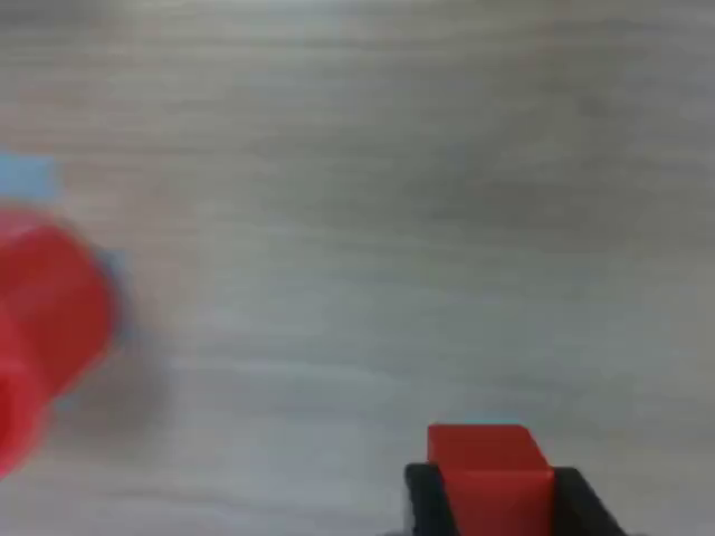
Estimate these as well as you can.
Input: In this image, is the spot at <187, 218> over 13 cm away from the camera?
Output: Yep.
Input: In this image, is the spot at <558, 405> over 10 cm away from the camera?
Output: Yep.
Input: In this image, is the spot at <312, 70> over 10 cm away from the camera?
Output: Yep.
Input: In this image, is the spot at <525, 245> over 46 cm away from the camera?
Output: Nope.
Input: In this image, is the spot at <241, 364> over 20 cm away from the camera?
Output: Yep.
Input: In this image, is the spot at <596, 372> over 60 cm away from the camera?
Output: Nope.
